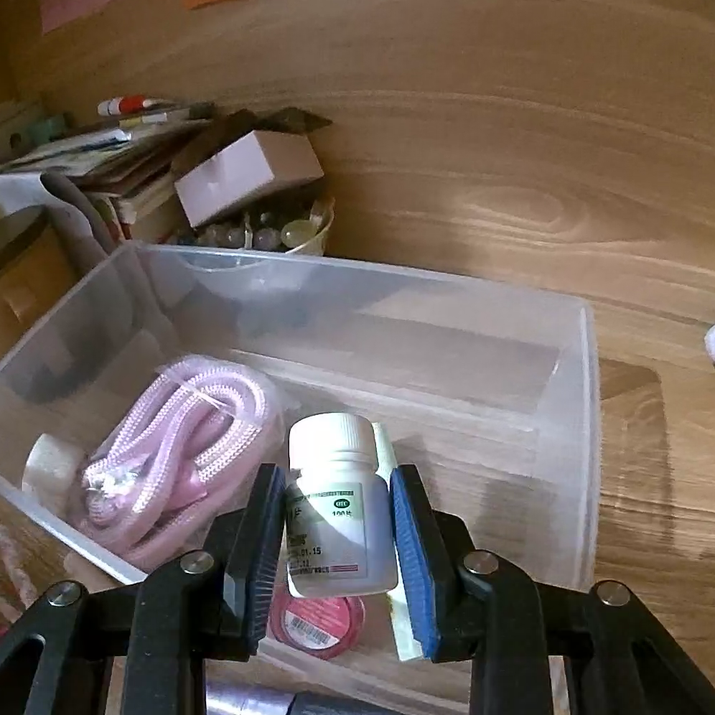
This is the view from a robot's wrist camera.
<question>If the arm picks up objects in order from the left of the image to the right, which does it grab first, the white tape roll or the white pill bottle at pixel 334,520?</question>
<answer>The white tape roll.</answer>
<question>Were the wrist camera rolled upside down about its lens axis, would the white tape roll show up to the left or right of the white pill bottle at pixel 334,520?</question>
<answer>Right.</answer>
